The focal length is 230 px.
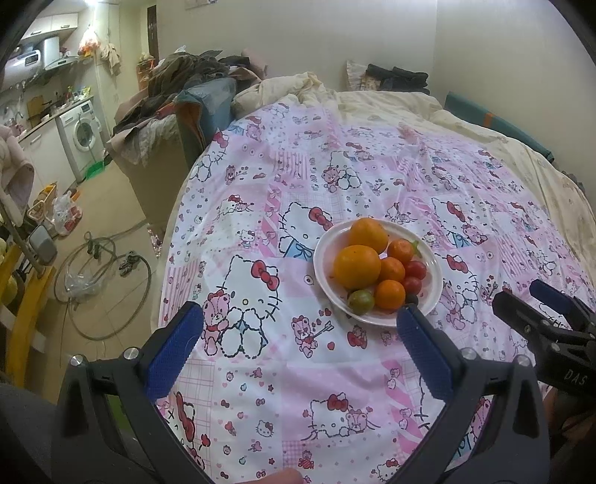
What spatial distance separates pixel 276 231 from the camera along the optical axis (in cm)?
34.8

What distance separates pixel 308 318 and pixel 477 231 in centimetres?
39.8

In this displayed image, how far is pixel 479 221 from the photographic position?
0.392 m

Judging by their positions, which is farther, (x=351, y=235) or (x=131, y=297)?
(x=131, y=297)

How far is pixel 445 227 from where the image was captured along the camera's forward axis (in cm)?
39.2

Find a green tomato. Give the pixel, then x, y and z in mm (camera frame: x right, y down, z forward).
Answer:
(360, 301), at (72, 73, 256)

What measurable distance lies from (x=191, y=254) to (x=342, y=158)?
377 millimetres

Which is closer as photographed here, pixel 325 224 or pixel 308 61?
pixel 325 224

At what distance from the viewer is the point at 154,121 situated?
56.9cm

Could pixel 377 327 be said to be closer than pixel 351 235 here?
Yes

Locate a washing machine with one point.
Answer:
[84, 132]

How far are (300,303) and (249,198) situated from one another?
0.714ft

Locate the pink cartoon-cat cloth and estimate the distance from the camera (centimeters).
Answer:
(279, 179), 45.1 centimeters

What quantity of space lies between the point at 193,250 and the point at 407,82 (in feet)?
5.390

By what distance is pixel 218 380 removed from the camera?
0.193 m

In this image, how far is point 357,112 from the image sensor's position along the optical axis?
0.874 m

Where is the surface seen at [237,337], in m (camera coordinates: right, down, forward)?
(-0.068, 0.109, 0.231)

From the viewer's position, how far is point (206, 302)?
0.261m

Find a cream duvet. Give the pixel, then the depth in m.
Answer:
(391, 101), 1.096 m

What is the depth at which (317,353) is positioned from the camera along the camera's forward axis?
234mm

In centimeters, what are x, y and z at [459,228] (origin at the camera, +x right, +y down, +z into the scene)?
(33.2, -2.1, 39.4)
